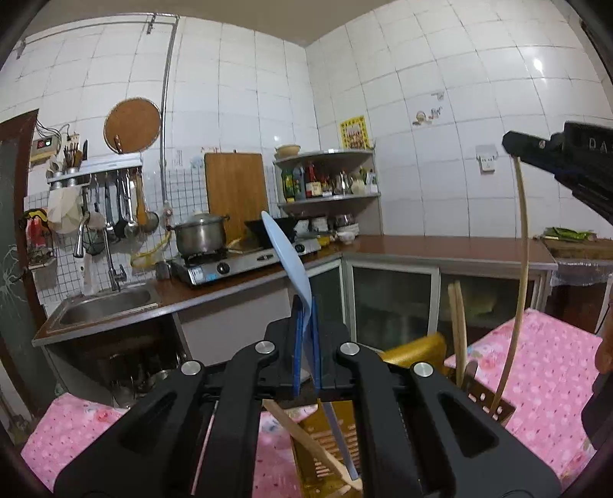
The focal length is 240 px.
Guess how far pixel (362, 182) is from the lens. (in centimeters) 160.4 centimeters.
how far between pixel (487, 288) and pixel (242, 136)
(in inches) 66.8 inches.
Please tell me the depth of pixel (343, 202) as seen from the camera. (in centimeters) 188.9 centimeters.
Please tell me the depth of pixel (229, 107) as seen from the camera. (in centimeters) 139.8 centimeters.
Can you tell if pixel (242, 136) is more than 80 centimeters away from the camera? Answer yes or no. Yes.
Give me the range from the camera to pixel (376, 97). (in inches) 58.9 inches.
